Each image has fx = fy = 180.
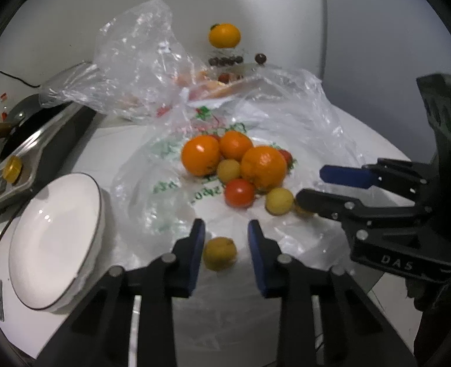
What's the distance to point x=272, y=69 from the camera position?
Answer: Estimated at 9.6 in.
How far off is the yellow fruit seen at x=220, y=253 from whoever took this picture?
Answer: The yellow fruit seen at x=220, y=253 sits about 4.4 in away.
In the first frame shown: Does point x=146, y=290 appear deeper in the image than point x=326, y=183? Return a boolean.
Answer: false
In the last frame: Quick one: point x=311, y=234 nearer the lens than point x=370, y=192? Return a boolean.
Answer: true
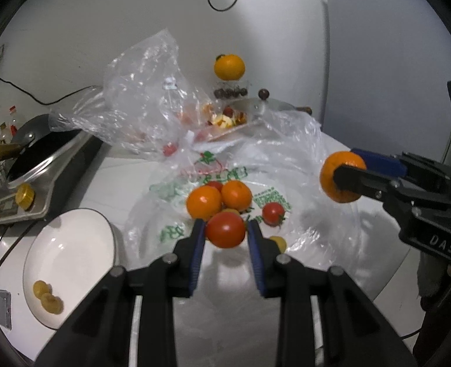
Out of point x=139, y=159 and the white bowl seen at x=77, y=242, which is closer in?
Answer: The white bowl seen at x=77, y=242 is nearer the lens.
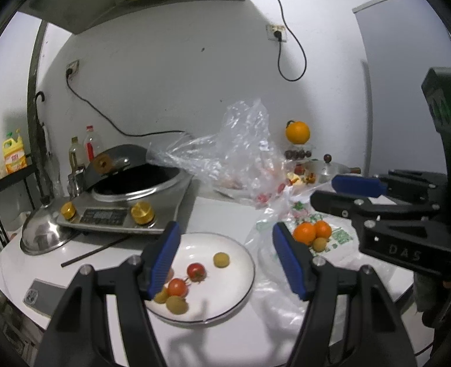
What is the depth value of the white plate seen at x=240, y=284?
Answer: Looks like 8.7 in.
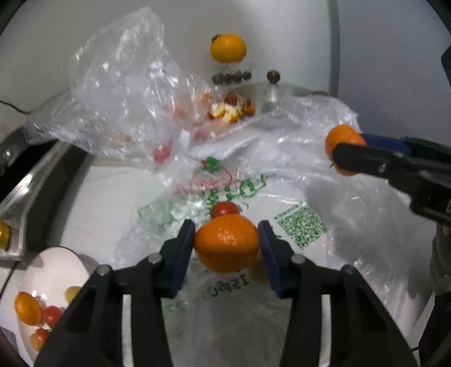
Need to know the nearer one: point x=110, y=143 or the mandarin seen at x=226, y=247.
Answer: It's the mandarin seen at x=226, y=247.
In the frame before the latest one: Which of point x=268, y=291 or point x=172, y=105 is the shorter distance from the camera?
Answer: That's point x=268, y=291.
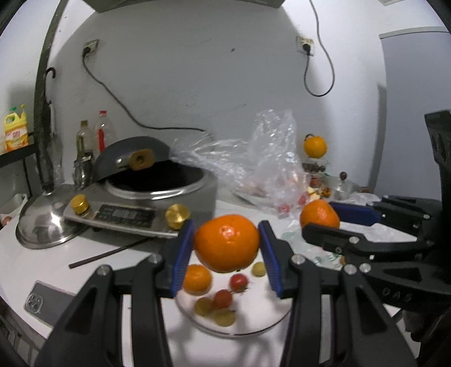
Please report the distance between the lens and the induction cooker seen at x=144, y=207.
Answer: Its depth is about 12.0 in.
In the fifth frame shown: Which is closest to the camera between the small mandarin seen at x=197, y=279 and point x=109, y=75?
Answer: The small mandarin seen at x=197, y=279 is closer.
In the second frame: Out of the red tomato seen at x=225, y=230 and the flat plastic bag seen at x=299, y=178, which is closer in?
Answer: The red tomato, by the look of it.
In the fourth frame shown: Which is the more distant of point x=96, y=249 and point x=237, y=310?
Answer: Probably point x=96, y=249.
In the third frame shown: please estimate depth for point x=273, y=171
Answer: I'd estimate 18.6 in.
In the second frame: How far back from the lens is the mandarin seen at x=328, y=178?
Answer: 5.0 in, roughly.
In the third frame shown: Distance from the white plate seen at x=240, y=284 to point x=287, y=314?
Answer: roughly 3.1 in
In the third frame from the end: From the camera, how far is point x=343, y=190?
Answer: 5.8 in, roughly.
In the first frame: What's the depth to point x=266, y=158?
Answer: Estimated at 6.2 in.
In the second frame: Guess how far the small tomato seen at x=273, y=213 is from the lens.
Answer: About 7.9 in from the camera.
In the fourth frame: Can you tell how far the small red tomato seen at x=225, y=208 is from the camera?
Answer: Roughly 6.7 in from the viewpoint.
